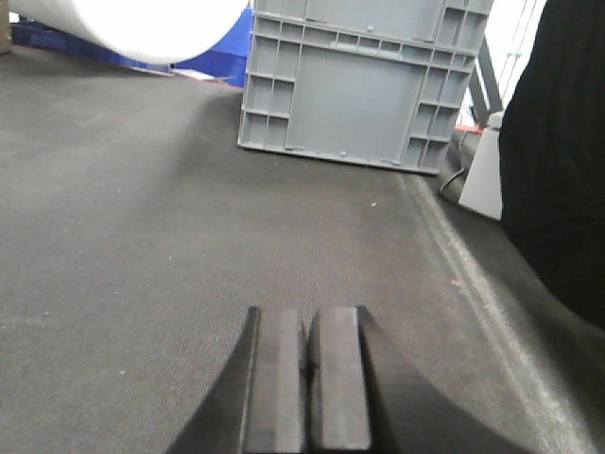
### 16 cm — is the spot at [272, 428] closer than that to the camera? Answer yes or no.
Yes.

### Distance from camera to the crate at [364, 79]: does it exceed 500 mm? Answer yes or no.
Yes.

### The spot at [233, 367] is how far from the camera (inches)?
3.5 in.

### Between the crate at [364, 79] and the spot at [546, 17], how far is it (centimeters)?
42.0 cm.

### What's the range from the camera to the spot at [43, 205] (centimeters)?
55.7 cm.

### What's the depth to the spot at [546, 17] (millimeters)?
470 mm.

